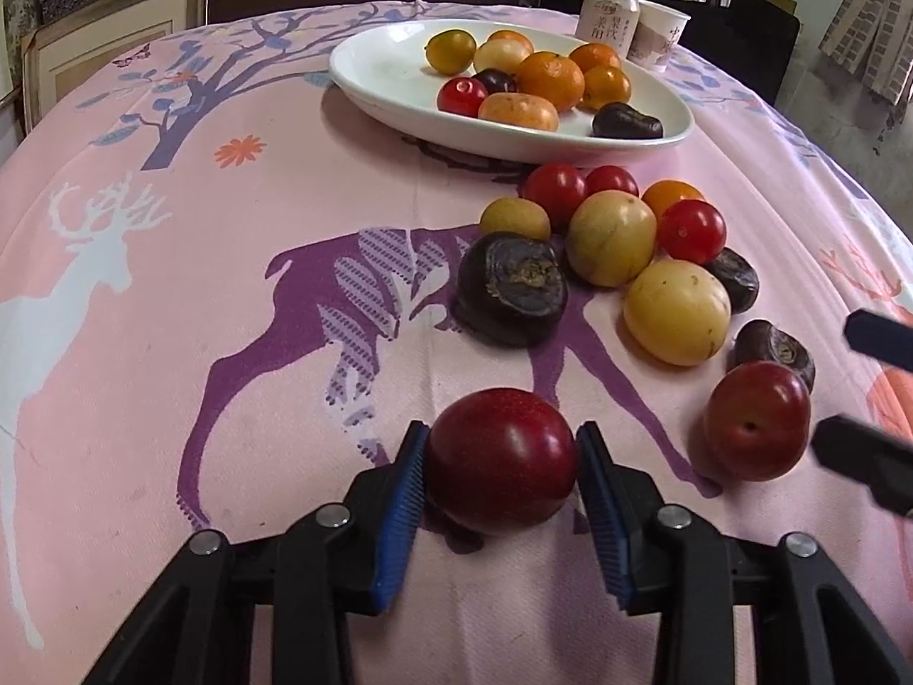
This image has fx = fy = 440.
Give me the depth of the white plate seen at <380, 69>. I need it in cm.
27.5 cm
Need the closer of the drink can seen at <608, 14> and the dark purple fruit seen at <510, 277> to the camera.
The dark purple fruit
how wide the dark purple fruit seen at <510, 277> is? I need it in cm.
3.9 cm
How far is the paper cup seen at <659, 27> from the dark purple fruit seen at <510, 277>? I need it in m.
0.452 m
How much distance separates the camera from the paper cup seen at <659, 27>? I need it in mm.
396 mm
